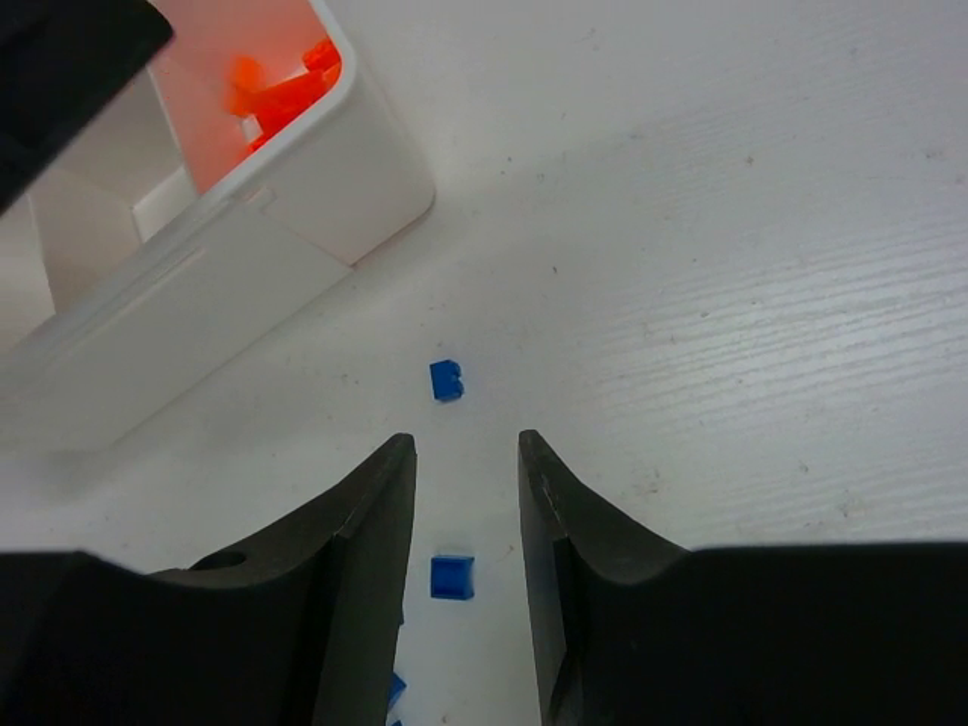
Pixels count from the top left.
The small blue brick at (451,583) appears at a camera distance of 9 inches.
